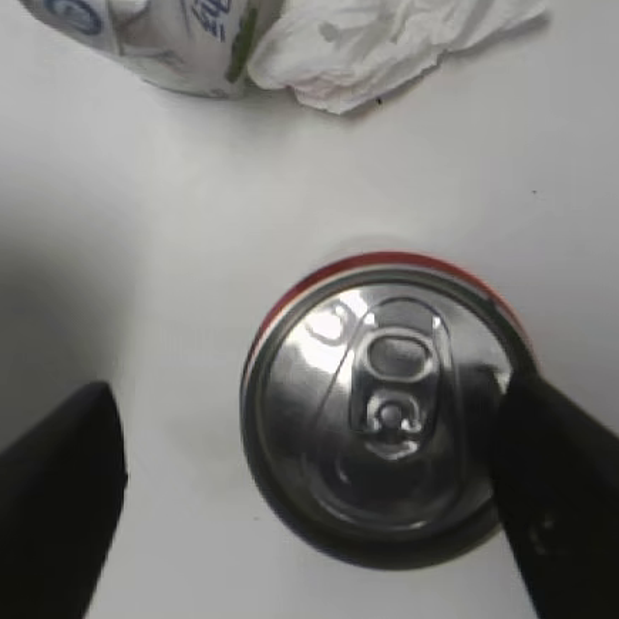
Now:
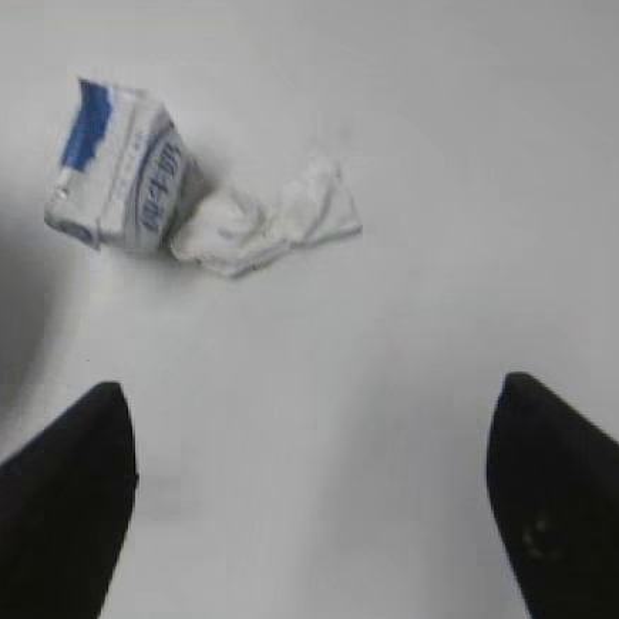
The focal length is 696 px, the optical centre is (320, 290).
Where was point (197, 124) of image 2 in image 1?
out of view
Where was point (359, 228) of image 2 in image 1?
[544, 20]
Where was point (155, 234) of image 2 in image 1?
[221, 41]
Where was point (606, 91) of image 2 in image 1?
out of view
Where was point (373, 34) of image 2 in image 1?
out of view
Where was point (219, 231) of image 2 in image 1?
[323, 31]
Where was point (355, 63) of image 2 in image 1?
out of view
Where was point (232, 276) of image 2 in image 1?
[345, 116]
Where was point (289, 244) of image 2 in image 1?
[435, 50]
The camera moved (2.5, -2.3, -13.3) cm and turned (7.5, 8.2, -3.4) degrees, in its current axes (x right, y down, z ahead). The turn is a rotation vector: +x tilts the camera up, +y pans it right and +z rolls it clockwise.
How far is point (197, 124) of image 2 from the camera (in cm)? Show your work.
Match in image 1: out of view, so can't triangulate
Depth by eye ~ 40.1 cm
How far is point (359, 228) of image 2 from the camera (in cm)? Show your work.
Match in image 1: (544, 20)
Lens distortion: small
With the camera's turn undone = (544, 20) rotated by (-7.5, -8.2, 3.4) degrees = (443, 137)
Disparity in y = 137 - 228 = -91 px
Pixels from centre = 137 - 290 = -153 px
Depth = (focal length * move down - pixels from centre * move ahead) / disparity = (696 * (-2.3) - (-153) * (-13.3)) / (-91) = (-1600.8 - 2034.9) / (-91) = -3635.7 / (-91) = 40.0 cm
